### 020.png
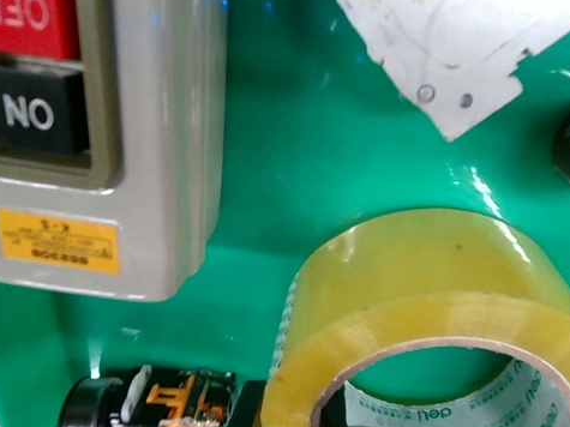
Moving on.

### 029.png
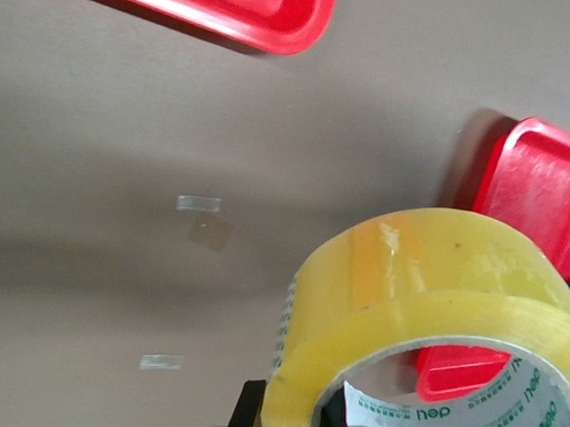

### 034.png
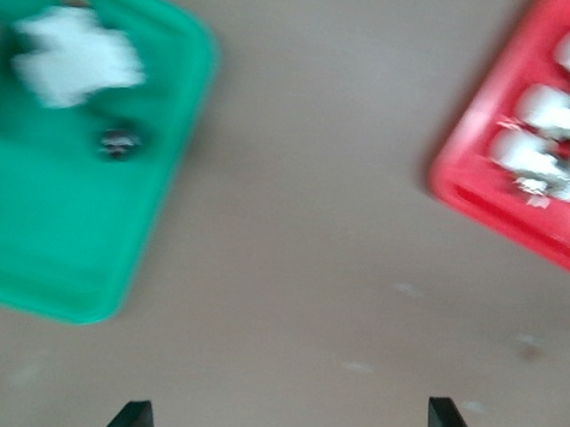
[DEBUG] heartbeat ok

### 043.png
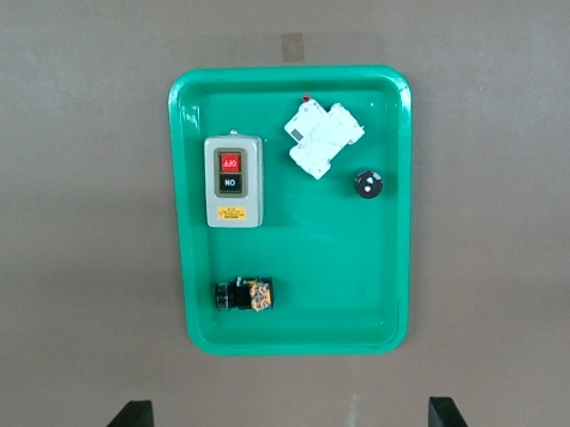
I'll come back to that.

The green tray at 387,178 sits 0.536 m from the camera.
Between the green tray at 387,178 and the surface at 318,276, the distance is 0.145 m.
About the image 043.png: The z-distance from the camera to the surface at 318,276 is 0.567 m.
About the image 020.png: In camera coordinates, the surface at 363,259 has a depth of 0.134 m.
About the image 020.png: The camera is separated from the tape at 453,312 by 0.108 m.
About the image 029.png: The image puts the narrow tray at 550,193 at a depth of 0.559 m.
